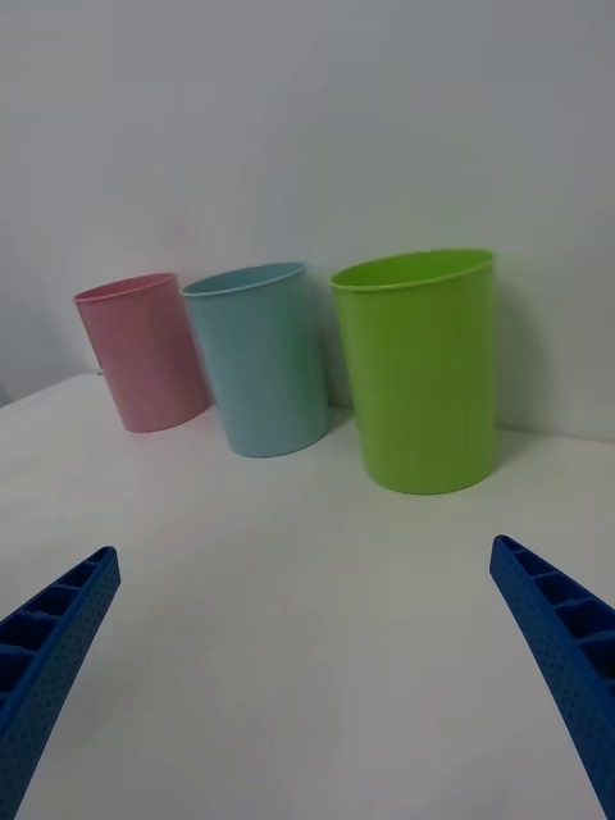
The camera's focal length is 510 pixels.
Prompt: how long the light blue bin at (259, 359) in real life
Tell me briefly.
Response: I'd put the light blue bin at (259, 359) at 10.6in.

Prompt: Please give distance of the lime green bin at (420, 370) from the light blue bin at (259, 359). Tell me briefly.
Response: Around 8.4in, point to point.

